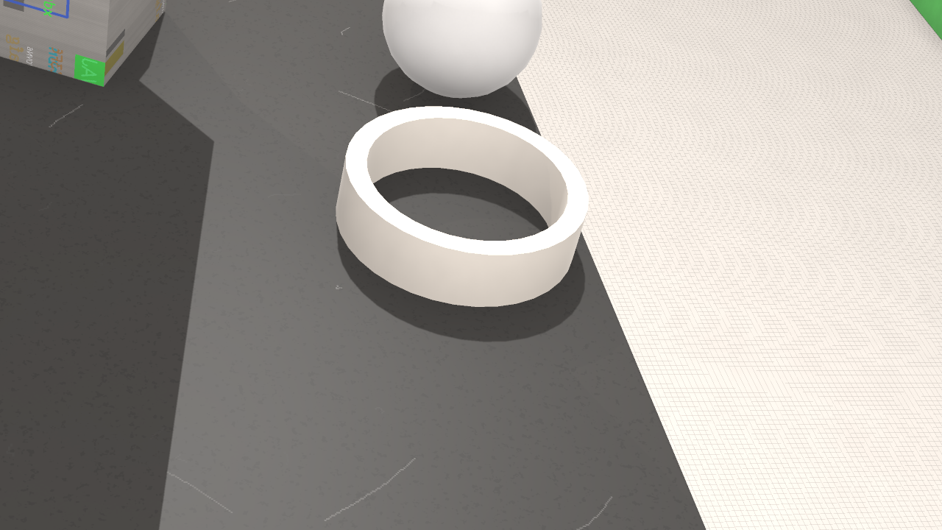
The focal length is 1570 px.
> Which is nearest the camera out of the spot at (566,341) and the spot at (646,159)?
the spot at (566,341)
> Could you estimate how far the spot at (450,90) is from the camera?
644 millimeters
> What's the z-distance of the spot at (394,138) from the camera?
603 millimeters
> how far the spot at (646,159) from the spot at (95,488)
1950 millimeters
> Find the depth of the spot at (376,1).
719 millimeters
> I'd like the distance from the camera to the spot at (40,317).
513 millimeters
